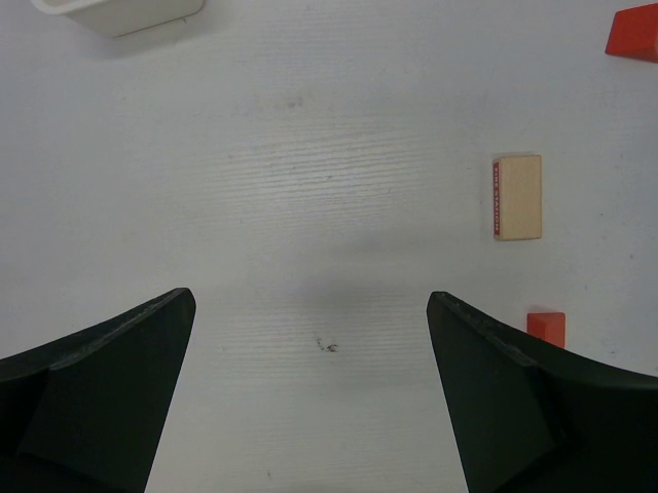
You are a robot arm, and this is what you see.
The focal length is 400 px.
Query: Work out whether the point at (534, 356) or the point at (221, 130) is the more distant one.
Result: The point at (221, 130).
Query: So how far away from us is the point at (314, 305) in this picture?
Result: Roughly 0.307m.
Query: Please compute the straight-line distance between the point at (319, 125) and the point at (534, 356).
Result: Roughly 0.247m.
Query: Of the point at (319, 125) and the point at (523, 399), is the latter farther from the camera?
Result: No.
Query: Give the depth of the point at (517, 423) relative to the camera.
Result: Roughly 0.083m.
